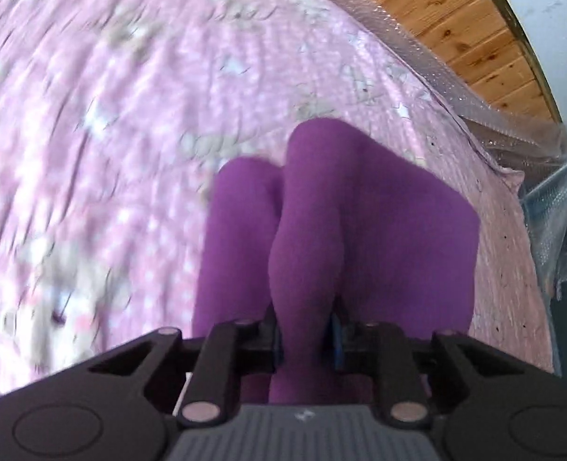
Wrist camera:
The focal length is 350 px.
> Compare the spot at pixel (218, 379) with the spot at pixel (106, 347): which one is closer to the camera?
The spot at pixel (218, 379)
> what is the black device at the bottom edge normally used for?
it's used for gripping and picking things up.
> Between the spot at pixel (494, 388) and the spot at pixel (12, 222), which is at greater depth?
The spot at pixel (12, 222)
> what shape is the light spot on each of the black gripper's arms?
they're oval.
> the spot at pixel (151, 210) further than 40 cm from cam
No
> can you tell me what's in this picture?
a black two-fingered gripper is over a piece of folded purple fabric lying on a shiny pink cloth with a floral pattern, with some wood and sheer material in the top right corner.
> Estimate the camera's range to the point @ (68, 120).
15.1 cm
